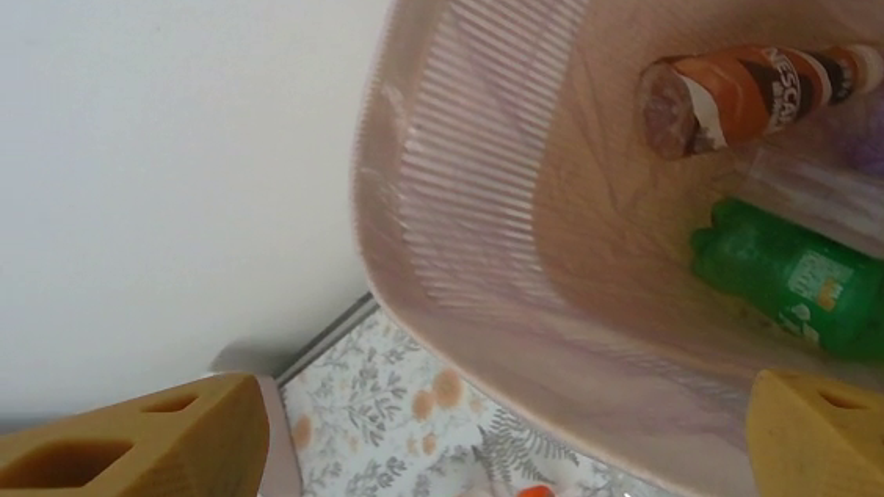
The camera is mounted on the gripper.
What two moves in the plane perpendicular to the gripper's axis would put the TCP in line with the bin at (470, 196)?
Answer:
left by 0.6 inches; down by 2.5 inches
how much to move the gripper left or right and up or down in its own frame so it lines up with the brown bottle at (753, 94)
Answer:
right by 5.3 inches; down by 1.4 inches
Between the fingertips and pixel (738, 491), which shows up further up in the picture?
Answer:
the fingertips
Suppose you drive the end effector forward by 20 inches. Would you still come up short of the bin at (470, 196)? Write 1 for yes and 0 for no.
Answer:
0
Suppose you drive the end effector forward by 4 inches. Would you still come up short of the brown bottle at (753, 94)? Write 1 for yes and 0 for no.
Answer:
1
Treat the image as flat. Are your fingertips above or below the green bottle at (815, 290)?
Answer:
below
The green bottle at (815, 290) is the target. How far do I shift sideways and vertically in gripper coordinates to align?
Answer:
right by 7.0 inches; down by 5.6 inches
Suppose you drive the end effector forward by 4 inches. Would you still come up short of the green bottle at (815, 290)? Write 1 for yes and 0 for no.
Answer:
1
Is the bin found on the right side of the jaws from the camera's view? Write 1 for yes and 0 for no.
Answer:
0
